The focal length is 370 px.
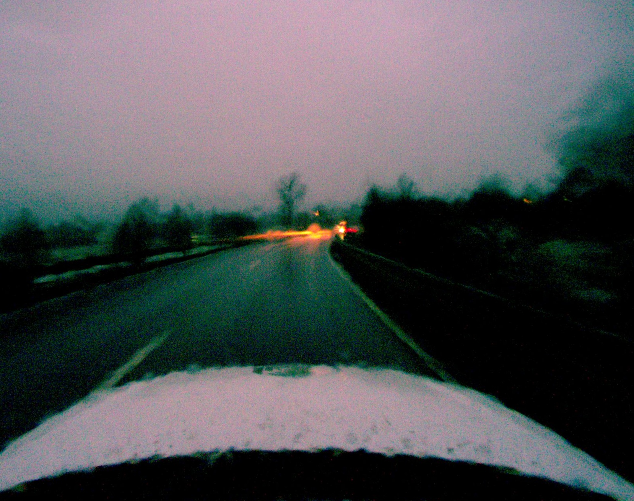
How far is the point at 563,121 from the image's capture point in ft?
29.2

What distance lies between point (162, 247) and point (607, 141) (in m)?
14.4

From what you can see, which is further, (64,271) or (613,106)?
(64,271)

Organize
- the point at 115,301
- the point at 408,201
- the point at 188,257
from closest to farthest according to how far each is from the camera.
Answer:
1. the point at 115,301
2. the point at 188,257
3. the point at 408,201

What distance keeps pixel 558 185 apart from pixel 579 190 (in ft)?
1.53

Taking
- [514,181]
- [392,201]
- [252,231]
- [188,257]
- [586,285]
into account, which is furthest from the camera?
[252,231]

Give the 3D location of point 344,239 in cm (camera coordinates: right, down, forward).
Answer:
(133, -64, 2075)

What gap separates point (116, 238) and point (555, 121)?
1312 inches

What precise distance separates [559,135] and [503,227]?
15.1m

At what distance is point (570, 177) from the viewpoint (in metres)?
9.16

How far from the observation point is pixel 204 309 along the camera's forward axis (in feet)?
22.0

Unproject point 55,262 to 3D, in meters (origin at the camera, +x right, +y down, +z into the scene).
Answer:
(-6.39, 0.31, 8.38)

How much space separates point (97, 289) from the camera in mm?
9044

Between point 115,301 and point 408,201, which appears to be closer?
point 115,301

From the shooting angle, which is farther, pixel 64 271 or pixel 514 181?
pixel 514 181

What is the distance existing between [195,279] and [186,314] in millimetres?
14446

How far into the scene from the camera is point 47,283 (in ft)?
30.5

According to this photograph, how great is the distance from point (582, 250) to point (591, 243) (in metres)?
0.25

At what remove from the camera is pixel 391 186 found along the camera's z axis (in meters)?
29.9

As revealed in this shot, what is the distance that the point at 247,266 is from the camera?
45.3ft

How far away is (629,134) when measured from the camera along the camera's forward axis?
7.12 metres

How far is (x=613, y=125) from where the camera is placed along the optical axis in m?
8.13

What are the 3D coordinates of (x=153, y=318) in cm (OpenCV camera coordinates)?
(-276, 112, 598)
